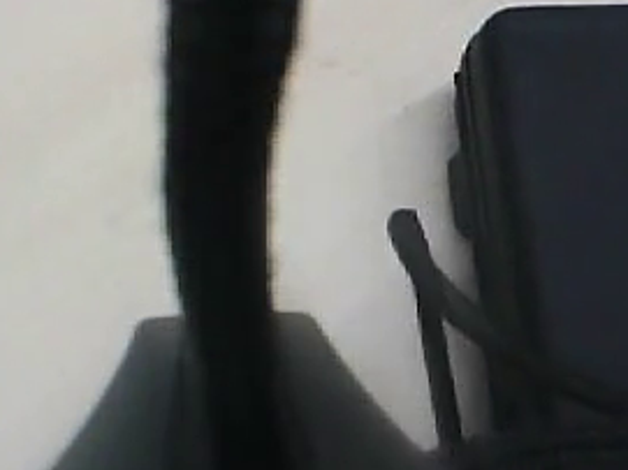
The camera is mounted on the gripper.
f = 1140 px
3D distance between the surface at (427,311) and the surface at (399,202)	3.8 cm
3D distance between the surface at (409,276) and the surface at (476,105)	6.3 cm
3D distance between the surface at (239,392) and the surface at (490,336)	25.9 cm
